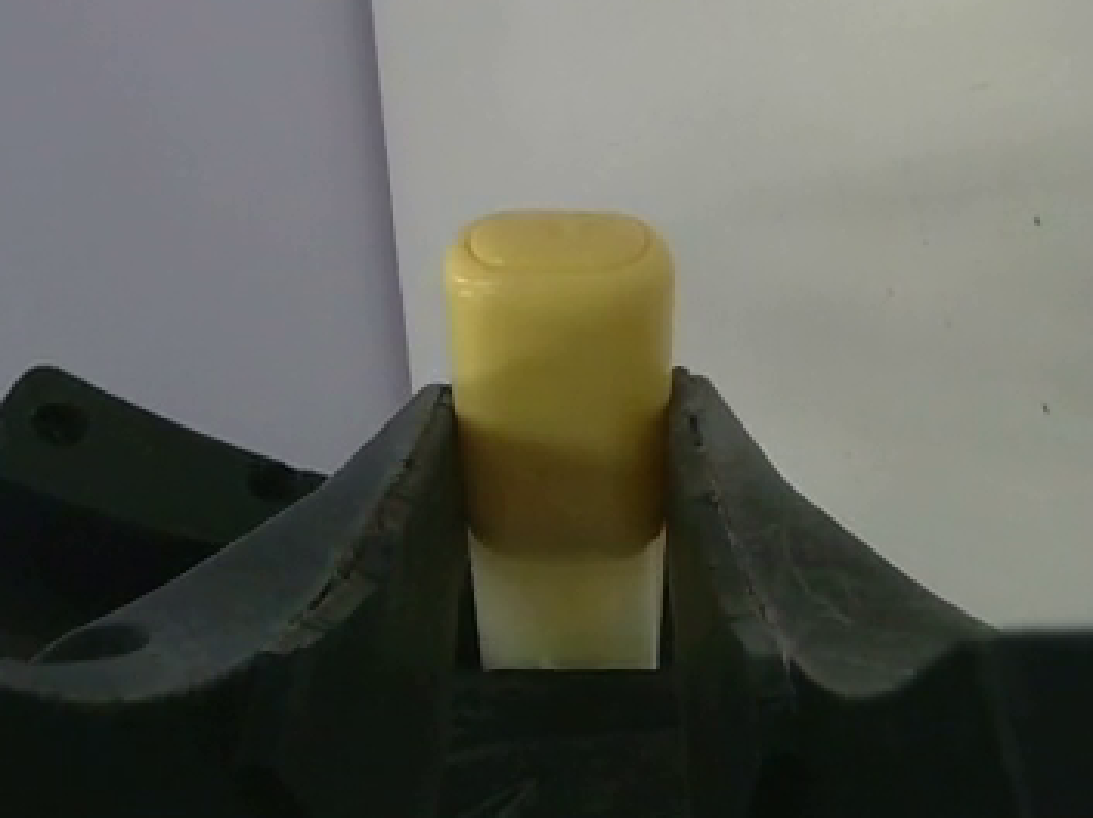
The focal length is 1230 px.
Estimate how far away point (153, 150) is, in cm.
69.1
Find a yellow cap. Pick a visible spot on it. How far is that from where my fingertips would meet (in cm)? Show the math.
Where the fingertips would meet: at (569, 412), depth ≈ 14.9 cm
Yellow cap: at (561, 299), depth ≈ 12.5 cm
Forward = object depth − fingertip depth = 12.5 − 14.9 = -2.4 cm
Right of the fingertips ≈ 0.0 cm
Down from the fingertips ≈ -1.5 cm
Straight-line distance = √(forward² + right² + down²) = √((-2.4)² + 0.0² + (-1.5)²) = 2.8 cm
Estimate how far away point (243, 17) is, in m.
0.715
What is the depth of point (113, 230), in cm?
68.0
